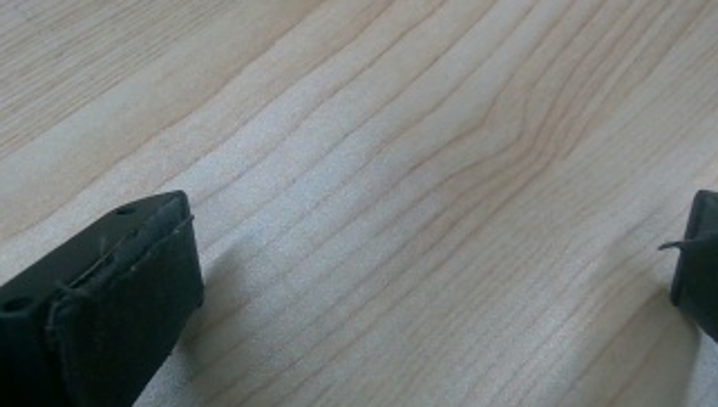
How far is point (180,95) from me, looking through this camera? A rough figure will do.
Looks like 0.12 metres.
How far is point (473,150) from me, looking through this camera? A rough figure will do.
Looks like 0.11 metres.
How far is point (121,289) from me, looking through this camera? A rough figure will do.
Looks like 0.07 metres.
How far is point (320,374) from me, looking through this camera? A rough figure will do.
Looks like 0.09 metres.
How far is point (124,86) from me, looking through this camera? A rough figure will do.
Looks like 0.12 metres.
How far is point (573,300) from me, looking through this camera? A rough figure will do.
Looks like 0.09 metres.
